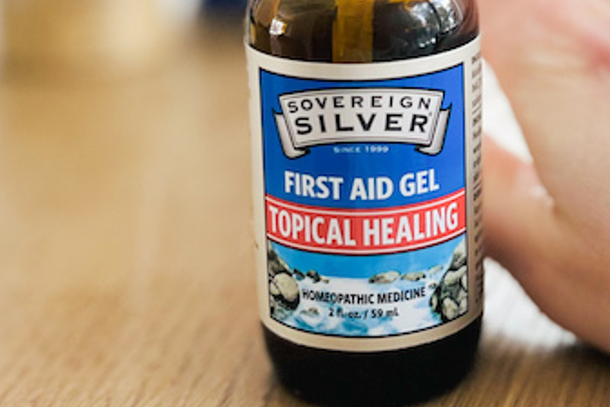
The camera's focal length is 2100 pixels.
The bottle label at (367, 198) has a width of 3.8 cm.
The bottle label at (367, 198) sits 36.0 cm from the camera.
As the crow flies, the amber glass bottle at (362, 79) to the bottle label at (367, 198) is 2.1 cm.
